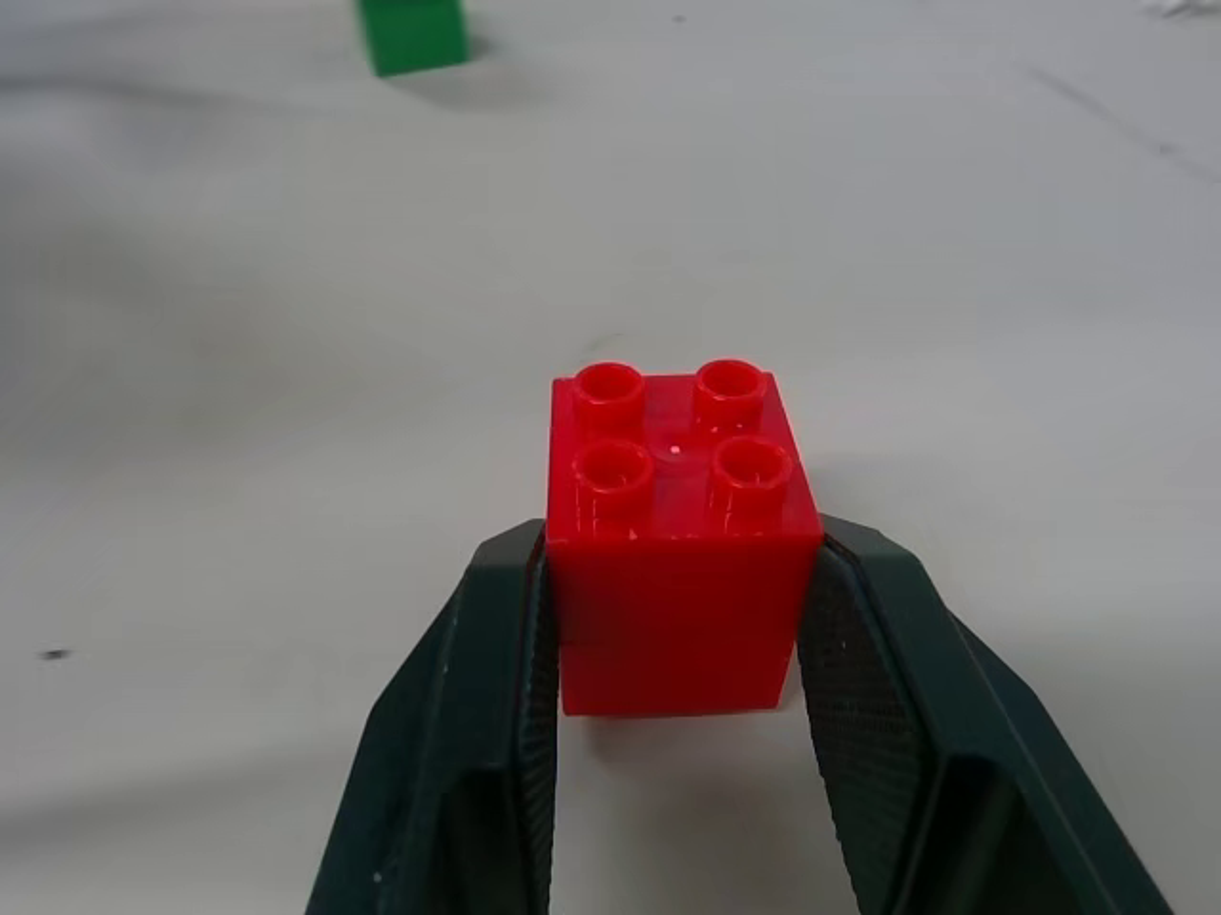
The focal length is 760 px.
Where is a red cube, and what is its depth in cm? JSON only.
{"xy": [678, 553], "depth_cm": 8.1}
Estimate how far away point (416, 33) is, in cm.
23.3
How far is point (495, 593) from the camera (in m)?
0.072
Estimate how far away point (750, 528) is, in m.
0.080
